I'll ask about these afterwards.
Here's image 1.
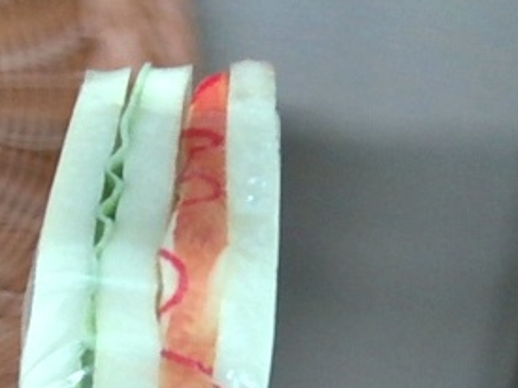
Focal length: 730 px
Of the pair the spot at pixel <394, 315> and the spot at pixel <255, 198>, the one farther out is the spot at pixel <394, 315>.
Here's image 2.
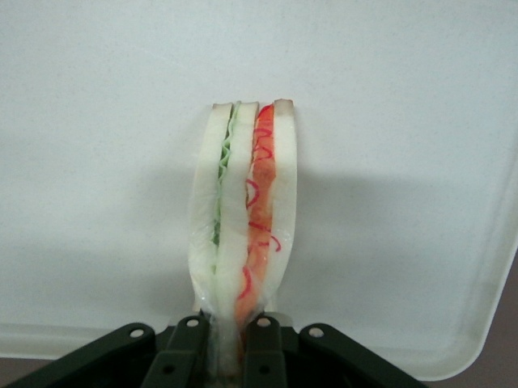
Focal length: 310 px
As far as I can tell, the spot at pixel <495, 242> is 211 mm from the camera.
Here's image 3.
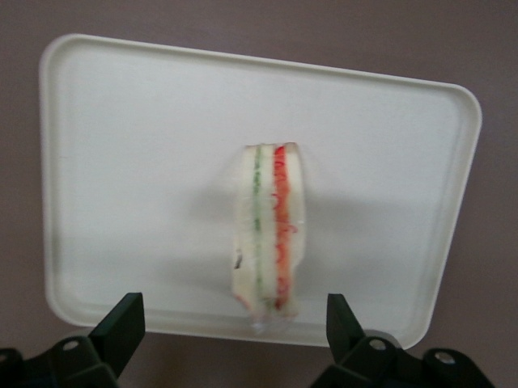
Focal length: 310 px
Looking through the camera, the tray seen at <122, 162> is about 283 mm away.
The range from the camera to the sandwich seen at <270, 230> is 227 mm.
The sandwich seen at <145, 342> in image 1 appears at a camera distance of 136 mm.
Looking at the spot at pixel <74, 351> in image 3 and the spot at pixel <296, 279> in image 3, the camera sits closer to the spot at pixel <74, 351> in image 3.
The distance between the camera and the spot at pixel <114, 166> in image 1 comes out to 161 mm.
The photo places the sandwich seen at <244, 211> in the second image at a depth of 140 mm.
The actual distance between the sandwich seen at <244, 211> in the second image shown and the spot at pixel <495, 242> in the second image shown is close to 183 mm.
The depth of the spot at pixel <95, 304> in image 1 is 140 mm.
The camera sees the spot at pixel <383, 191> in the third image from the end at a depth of 279 mm.
